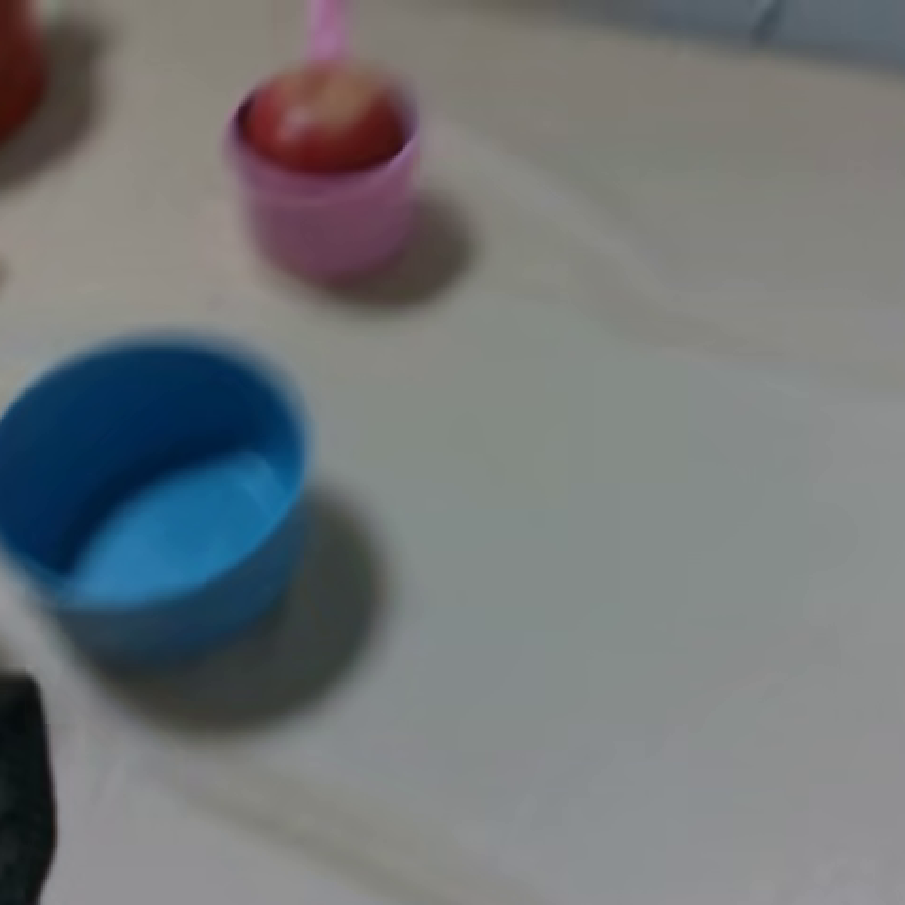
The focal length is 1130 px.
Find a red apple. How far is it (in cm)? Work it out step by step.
Location: (323, 117)
Endpoints: (241, 133), (399, 105)
Size in the image = √((399 - 241)² + (133 - 105)²) = 160 px
True size ≈ 7.0 cm
Distance = focal length × true size / size in the image = 1130 × 7.0 / 160 = 49.4 cm
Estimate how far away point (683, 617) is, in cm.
40.8
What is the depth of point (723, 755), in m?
0.376
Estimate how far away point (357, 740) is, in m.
0.381
